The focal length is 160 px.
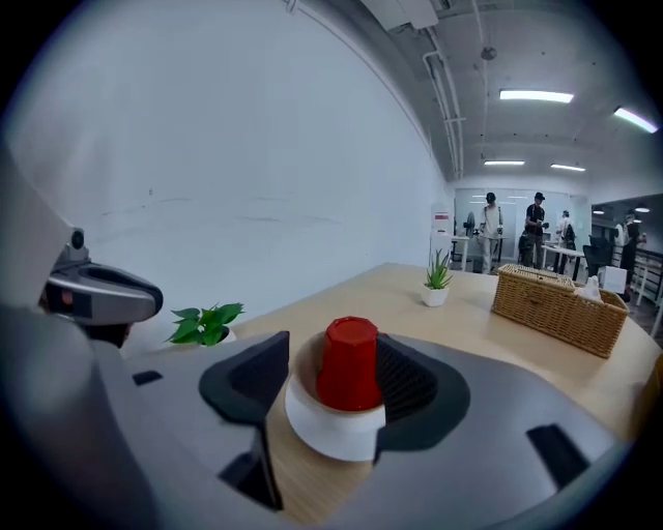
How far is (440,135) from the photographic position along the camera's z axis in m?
2.361

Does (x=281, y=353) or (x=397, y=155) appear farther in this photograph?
(x=397, y=155)

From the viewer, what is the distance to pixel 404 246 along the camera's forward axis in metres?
1.171

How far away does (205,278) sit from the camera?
28.6cm

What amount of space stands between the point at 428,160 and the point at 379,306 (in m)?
2.572

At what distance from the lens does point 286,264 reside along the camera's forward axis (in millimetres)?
434

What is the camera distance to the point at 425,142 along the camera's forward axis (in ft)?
5.858

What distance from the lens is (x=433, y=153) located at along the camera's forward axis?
7.583 ft

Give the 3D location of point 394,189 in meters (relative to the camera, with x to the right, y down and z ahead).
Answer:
(0.415, -0.458, 0.948)

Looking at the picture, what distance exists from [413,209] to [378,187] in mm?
731

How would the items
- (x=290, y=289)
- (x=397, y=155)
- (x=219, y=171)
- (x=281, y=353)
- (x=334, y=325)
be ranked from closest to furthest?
(x=281, y=353)
(x=334, y=325)
(x=219, y=171)
(x=290, y=289)
(x=397, y=155)

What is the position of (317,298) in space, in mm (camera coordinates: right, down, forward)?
(-39, 111, 427)

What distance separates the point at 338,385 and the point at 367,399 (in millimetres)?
39

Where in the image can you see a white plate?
(330, 432)

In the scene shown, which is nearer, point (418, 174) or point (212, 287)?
point (212, 287)

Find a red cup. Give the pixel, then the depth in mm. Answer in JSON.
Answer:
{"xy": [350, 364], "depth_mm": 121}

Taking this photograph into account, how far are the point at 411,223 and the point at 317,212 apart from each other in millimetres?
1109

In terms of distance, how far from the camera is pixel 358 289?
0.475 m

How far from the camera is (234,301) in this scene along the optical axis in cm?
33.6
